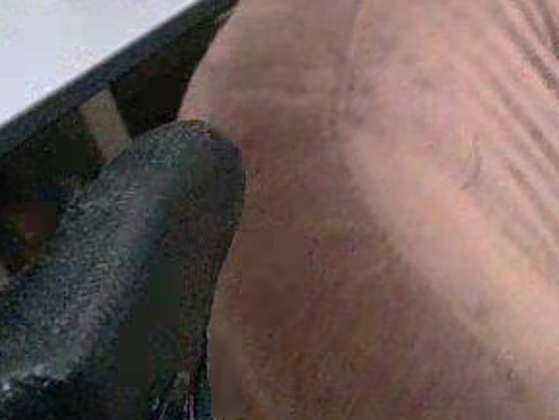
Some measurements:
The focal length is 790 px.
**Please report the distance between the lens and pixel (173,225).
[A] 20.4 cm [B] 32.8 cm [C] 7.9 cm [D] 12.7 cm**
C

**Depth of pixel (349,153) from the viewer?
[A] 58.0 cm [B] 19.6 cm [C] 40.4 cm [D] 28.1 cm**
C

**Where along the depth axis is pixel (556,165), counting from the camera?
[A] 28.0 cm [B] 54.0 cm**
B

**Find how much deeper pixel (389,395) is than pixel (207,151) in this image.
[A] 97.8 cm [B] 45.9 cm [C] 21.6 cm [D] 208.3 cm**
C

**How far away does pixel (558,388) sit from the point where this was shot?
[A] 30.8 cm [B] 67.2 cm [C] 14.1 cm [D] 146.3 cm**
A

